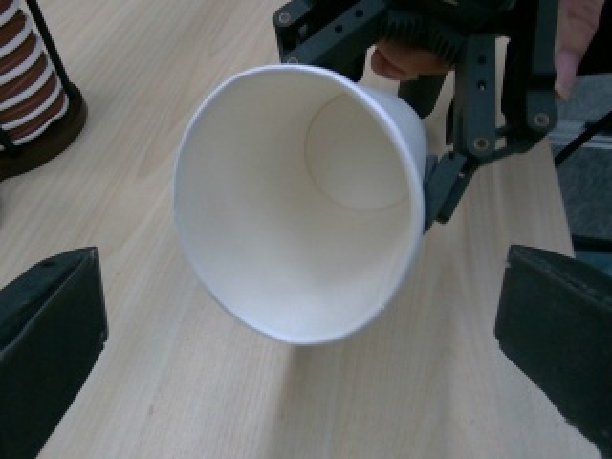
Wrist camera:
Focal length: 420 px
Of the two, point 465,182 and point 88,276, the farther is point 465,182.
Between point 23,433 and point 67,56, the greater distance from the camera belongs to point 67,56.
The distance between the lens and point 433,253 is 0.229 m.
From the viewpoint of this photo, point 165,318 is 0.206 m away.
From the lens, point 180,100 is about 0.315 m away.
